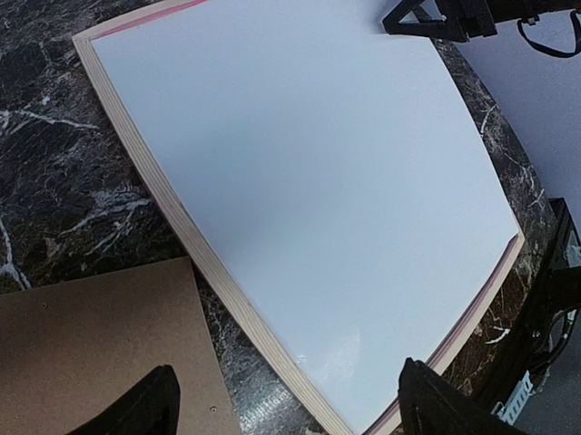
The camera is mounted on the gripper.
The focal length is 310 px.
Question: Is the board seen at [336, 203] less than 80 mm away from the gripper tips or not?
Answer: no

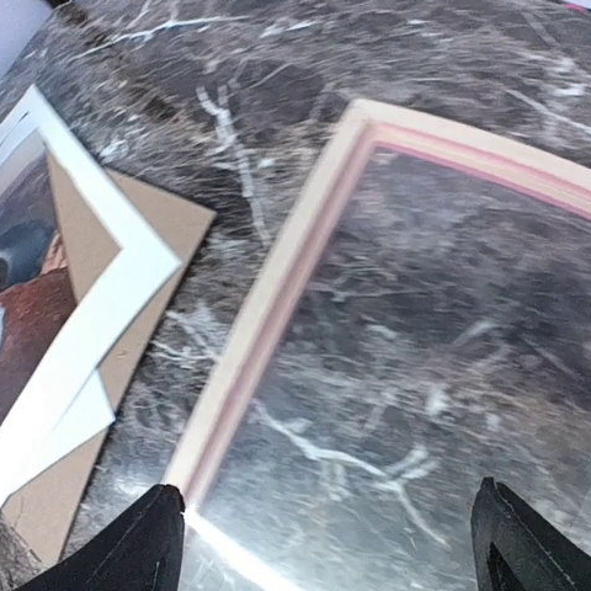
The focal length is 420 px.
Question: Is the brown cardboard board seen at [40, 510] less than 660 mm away from the gripper tips or not?
Answer: yes

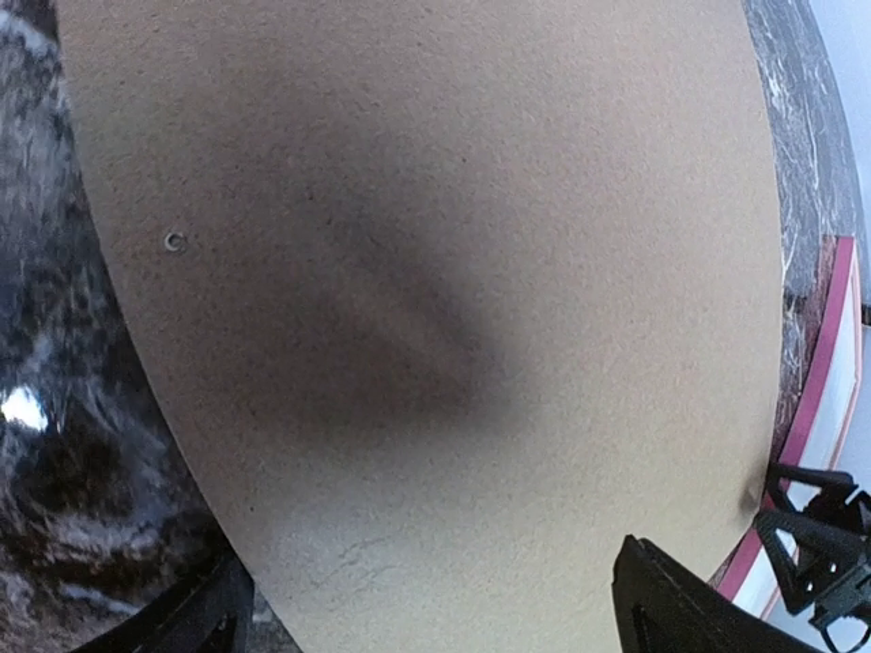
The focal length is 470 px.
Question: Is the cardboard seen at [457, 329] less than 30 mm away from the gripper tips or not?
Answer: no

